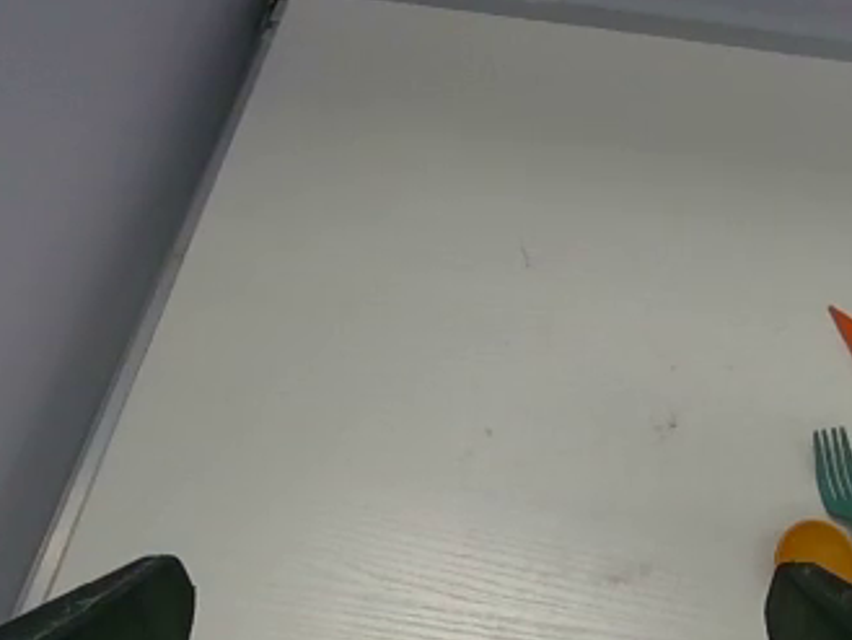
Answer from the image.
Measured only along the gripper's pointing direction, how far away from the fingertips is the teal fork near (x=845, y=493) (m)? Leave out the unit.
0.23
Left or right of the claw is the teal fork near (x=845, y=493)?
right
